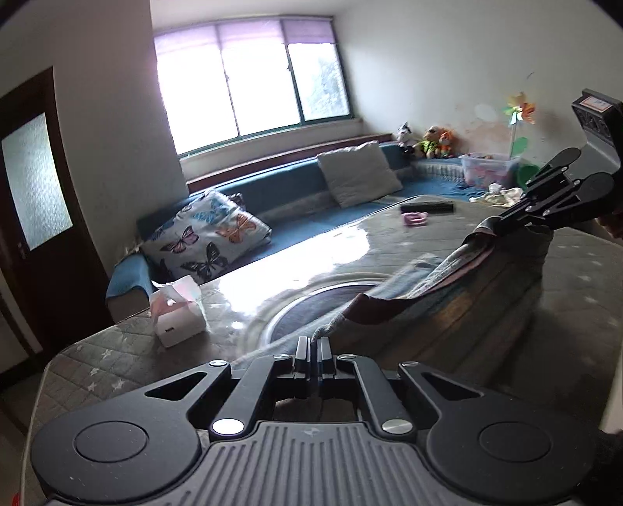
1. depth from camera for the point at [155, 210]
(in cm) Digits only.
173
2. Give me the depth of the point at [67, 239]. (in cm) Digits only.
149
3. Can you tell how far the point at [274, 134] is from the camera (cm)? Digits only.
255
